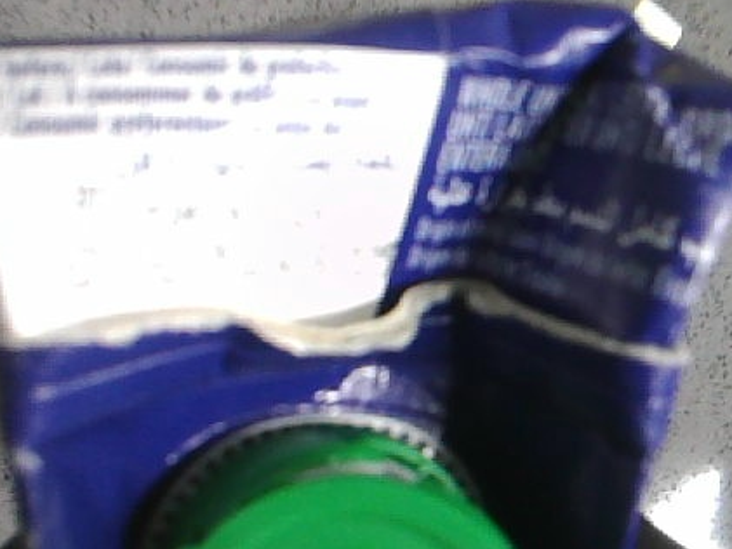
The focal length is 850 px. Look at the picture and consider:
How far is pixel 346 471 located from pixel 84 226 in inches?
1.17

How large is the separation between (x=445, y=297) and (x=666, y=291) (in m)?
0.022

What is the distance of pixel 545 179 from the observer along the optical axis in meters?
0.078

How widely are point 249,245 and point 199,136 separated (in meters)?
0.011

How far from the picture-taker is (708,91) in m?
0.068

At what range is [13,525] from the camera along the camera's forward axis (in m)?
0.295

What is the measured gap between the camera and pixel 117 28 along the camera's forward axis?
33.1cm

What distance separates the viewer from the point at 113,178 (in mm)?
61

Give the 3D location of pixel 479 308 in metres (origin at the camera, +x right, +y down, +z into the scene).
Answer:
(0.011, 0.003, 0.083)

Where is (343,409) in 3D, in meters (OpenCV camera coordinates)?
(-0.002, 0.013, 0.083)

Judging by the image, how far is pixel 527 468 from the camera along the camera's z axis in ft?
0.271

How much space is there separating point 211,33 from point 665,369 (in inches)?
11.95

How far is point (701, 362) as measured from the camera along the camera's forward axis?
1.215 ft

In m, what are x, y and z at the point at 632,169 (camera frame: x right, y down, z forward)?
(0.022, -0.009, 0.071)

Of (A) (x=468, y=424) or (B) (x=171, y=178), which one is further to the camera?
(A) (x=468, y=424)

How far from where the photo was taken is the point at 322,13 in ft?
1.164

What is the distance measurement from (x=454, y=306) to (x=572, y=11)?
30 millimetres

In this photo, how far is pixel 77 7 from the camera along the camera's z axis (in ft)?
1.075
